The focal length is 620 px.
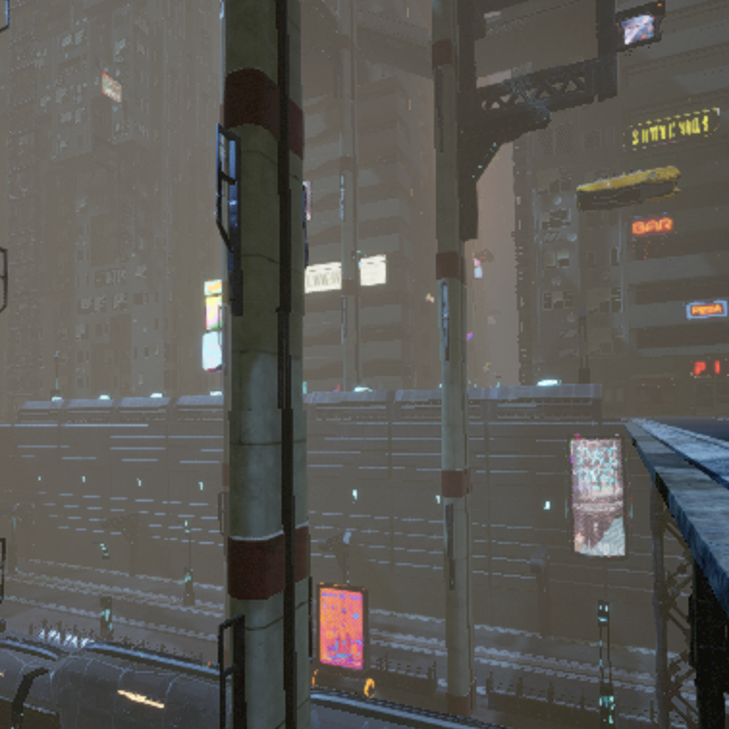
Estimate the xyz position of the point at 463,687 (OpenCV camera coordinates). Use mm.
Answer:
(3851, 13006, 25096)

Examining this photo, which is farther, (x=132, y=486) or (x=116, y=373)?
(x=116, y=373)

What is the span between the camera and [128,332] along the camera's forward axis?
230ft

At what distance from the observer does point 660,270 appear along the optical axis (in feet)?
146

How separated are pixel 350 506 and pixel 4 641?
2366 cm

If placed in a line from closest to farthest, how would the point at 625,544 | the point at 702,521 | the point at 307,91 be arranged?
1. the point at 702,521
2. the point at 625,544
3. the point at 307,91

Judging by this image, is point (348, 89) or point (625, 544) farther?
point (348, 89)

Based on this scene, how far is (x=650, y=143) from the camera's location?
148 ft

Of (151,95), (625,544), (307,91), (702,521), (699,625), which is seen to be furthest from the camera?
(151,95)

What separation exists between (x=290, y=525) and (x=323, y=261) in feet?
146

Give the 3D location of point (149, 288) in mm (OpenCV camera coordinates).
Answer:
(-23822, -8352, 65599)

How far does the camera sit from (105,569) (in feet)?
156

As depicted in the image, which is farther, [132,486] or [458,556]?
[132,486]

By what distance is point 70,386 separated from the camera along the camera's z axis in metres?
68.9

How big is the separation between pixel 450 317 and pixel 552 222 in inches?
1025

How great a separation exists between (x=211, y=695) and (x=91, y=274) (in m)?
61.1

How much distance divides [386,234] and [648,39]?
1192 inches

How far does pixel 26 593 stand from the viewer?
40.7m

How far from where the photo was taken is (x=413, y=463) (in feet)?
129

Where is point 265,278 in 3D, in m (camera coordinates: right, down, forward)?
(-1.97, -1.64, 11.83)

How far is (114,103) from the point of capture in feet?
214

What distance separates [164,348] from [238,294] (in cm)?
5705

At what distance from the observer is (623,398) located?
4773cm
